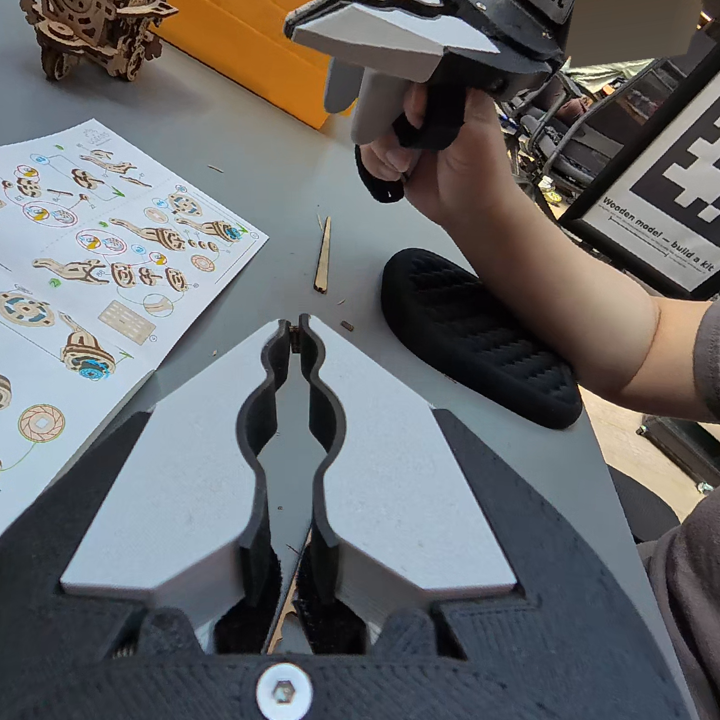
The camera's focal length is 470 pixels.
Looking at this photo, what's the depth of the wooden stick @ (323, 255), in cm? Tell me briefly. Estimated at 35.1 cm.
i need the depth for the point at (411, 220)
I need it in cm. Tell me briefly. Depth: 48.1 cm.
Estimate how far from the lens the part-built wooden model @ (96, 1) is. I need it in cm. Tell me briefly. Somewhere near 28.3 cm.
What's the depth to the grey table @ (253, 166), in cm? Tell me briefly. Depth: 37.9 cm.
